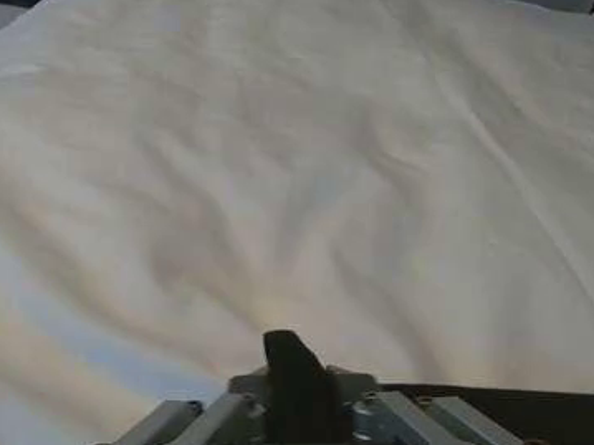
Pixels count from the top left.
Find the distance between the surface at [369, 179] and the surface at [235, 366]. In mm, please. I'd say 187 millimetres.
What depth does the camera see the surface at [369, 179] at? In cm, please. Somewhere near 39.1 centimetres.
